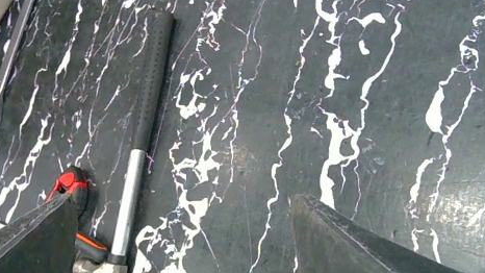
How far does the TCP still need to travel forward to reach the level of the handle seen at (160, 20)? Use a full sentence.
In the gripper's forward direction, the gap from the tips to the handle seen at (160, 20) measures 26.1 cm.

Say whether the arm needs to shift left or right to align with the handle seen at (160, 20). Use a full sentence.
Relative to my fingers, the handle seen at (160, 20) is on my left.

